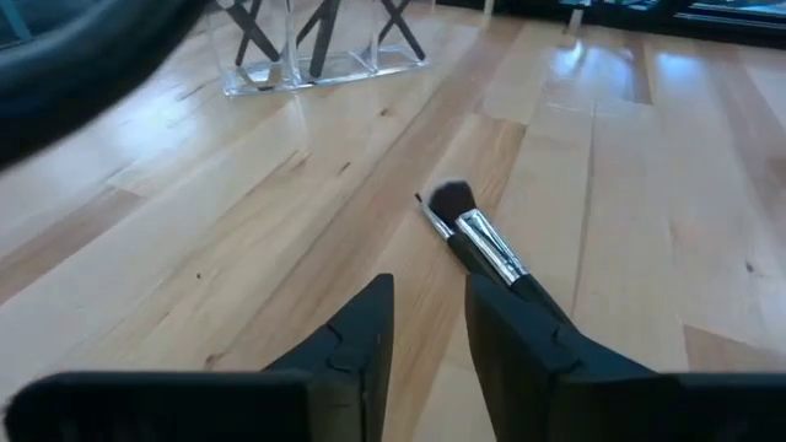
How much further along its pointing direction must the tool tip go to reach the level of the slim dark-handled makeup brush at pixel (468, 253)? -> About 2.7 in
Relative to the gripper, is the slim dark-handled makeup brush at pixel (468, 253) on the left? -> No
